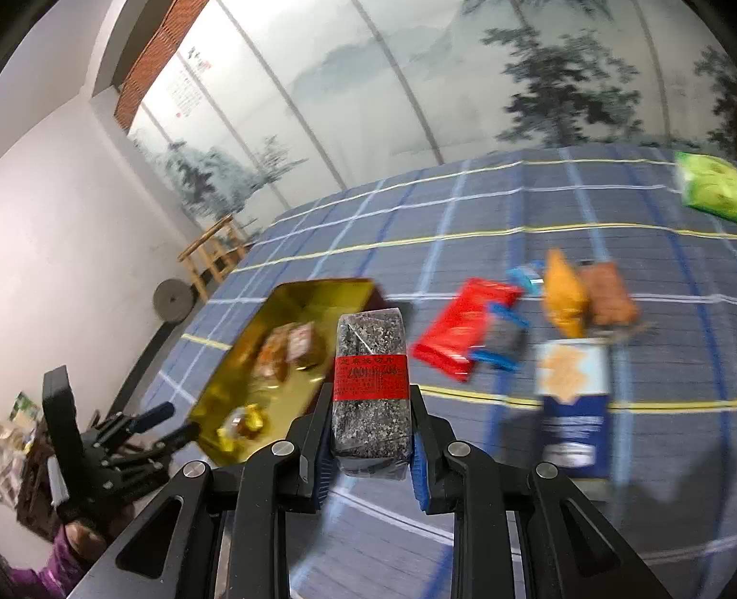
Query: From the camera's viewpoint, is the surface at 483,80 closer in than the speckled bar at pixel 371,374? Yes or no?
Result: no
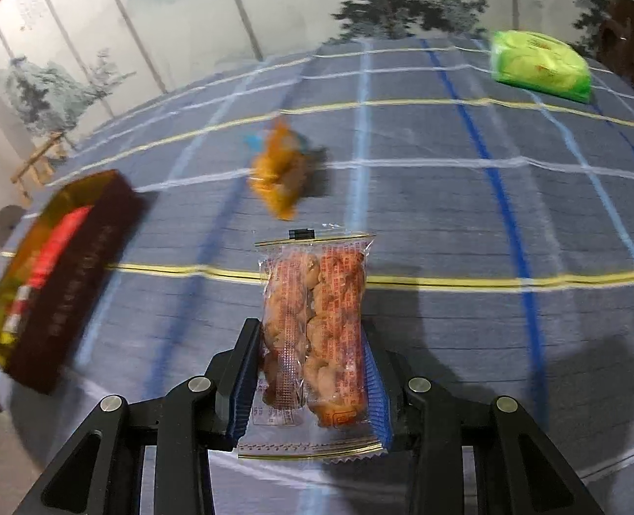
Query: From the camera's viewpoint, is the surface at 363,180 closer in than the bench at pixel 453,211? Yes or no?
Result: no
